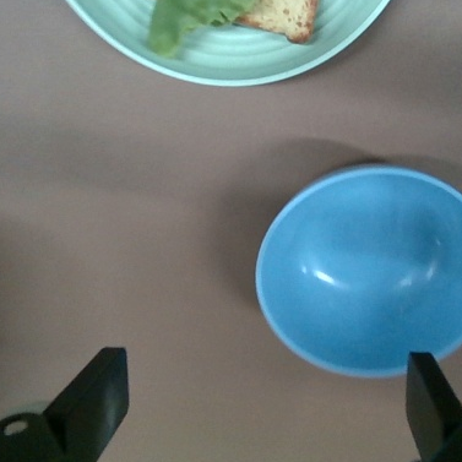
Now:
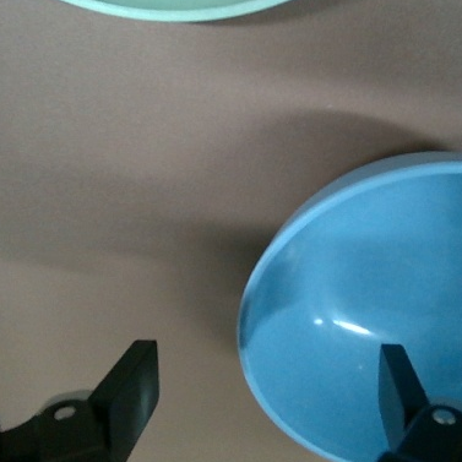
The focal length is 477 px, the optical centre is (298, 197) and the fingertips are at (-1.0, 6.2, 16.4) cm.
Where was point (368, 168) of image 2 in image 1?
[336, 170]
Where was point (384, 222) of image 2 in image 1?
[348, 204]
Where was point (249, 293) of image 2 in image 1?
[264, 246]
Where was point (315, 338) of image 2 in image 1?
[303, 282]
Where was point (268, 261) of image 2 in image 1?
[276, 226]
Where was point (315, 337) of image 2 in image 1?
[303, 281]
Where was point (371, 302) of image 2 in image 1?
[339, 258]
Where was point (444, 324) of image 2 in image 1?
[384, 276]
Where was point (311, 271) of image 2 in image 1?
[303, 235]
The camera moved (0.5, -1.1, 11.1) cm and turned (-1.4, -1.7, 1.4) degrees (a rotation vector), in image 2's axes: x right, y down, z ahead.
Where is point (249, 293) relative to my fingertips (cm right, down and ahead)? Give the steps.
Match in image 1: (264, 246)
Lens distortion: small
With the camera's turn undone = (264, 246) rotated by (1.4, 1.7, -1.4) degrees = (279, 235)
Shift in y = 235 - 293 = -58 px
Pixels from centre = 235 - 197 = 38 px
Depth = (focal length * move down - pixels from centre * move ahead) / shift = (477 * (-1.1) - 38 * 11.1) / (-58) = (-524.7 - 421.8) / (-58) = -946.5 / (-58) = 16.3 cm
Right of the camera = (x - centre x) * depth / focal length = (249 - 298) * 16.3 / 477 = -1.7 cm
Down from the camera = (y - centre y) * depth / focal length = (293 - 197) * 16.3 / 477 = 3.3 cm
Offset = (right, down, depth) - fingertips = (-1.7, 3.3, 16.3) - (-1.0, 6.2, 16.4) = (-0.7, -2.9, -0.1) cm
Between the fingers? no
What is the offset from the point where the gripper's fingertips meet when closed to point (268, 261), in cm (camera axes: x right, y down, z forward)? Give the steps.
Match in image 1: (276, 226)
Lens distortion: small
With the camera's turn undone = (276, 226) rotated by (1.4, 1.7, -1.4) degrees = (291, 215)
Shift in y = 215 - 261 = -46 px
Pixels from centre = 215 - 197 = 18 px
Depth = (focal length * move down - pixels from centre * move ahead) / shift = (477 * (-1.1) - 18 * 11.1) / (-46) = (-524.7 - 199.8) / (-46) = -724.5 / (-46) = 15.8 cm
Right of the camera = (x - centre x) * depth / focal length = (268 - 298) * 15.8 / 477 = -1.0 cm
Down from the camera = (y - centre y) * depth / focal length = (261 - 197) * 15.8 / 477 = 2.1 cm
Offset = (right, down, depth) - fingertips = (-1.0, 2.1, 15.8) - (-1.0, 6.2, 16.4) = (0.0, -4.1, -0.6) cm
Between the fingers? no
